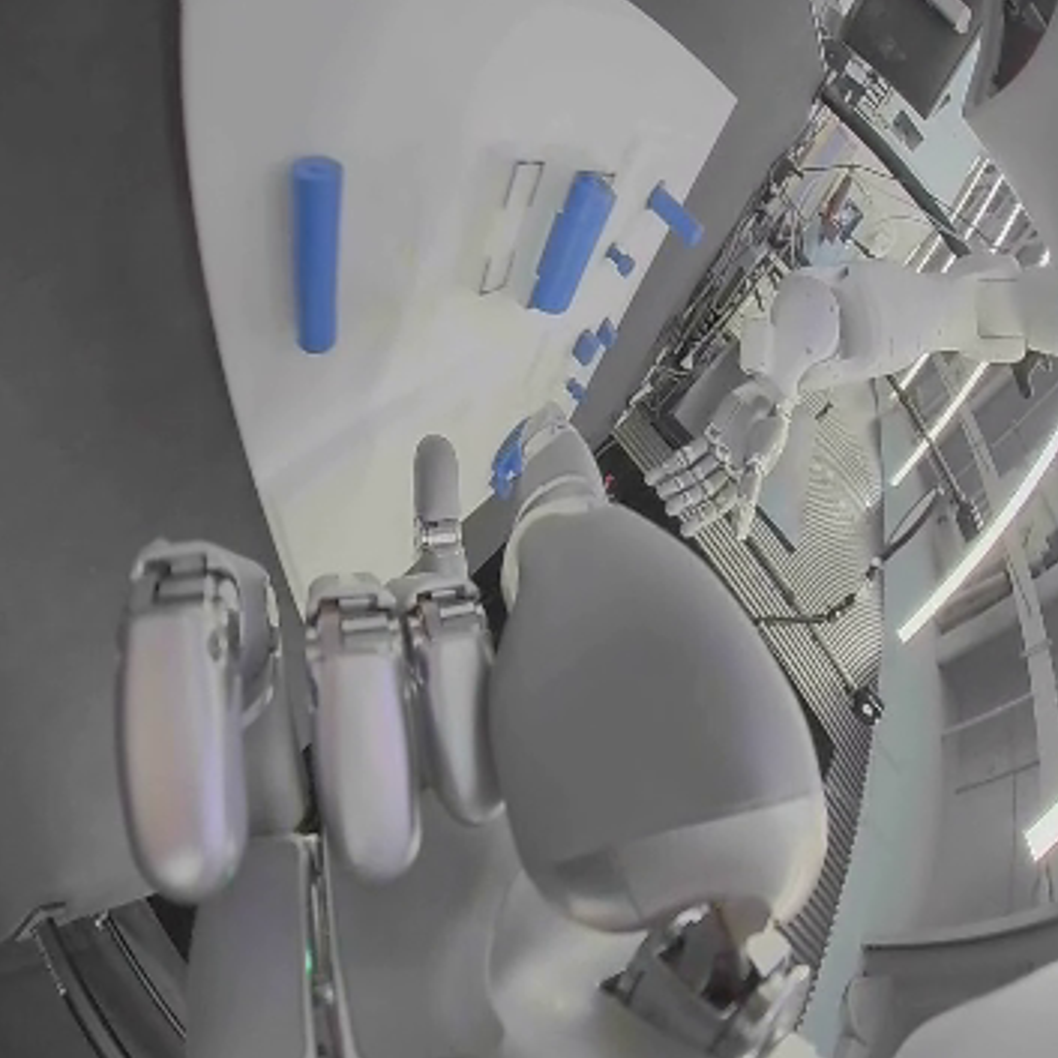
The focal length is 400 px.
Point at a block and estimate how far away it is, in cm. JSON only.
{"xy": [570, 241], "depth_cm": 17.7}
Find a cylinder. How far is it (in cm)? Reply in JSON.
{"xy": [319, 253], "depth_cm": 9.5}
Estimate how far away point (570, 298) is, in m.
0.210
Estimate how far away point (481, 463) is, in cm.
37.7
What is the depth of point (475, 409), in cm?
28.5
